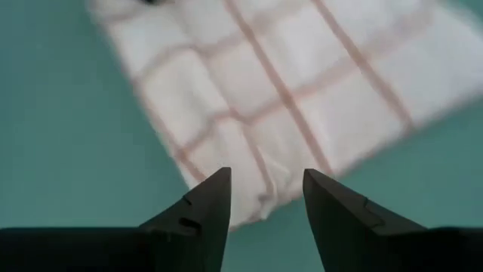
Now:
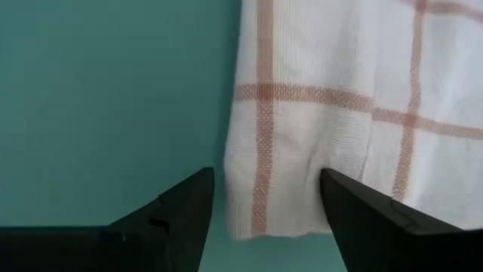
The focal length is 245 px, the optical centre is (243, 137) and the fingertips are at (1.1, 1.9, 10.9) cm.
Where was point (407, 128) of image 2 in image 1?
[290, 106]
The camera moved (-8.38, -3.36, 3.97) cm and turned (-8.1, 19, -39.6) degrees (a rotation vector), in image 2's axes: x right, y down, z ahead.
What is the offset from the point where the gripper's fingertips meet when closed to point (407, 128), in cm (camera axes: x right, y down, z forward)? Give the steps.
Same point in image 1: (290, 106)
Lens distortion: small
Without the rotation = (290, 106) rotated by (8.1, -19, 39.6) degrees = (235, 84)
Disparity in x = 235 - 407 = -172 px
Pixels from centre = 235 - 243 = -8 px
Depth = (focal length * move right - pixels from centre * move ahead) / disparity = (245 * (-8.38) - (-8) * 3.97) / (-172) = (-2053.1 - (-31.76)) / (-172) = -2021.34 / (-172) = 11.8 cm
Right of the camera = (x - centre x) * depth / focal length = (407 - 243) * 11.8 / 245 = 7.9 cm
Down from the camera = (y - centre y) * depth / focal length = (128 - 137) * 11.8 / 245 = -0.4 cm
Offset = (right, down, depth) - fingertips = (7.9, -0.4, 11.8) - (1.1, 1.9, 10.9) = (6.8, -2.3, 0.9) cm
Would the fingertips close on that exact spot? no
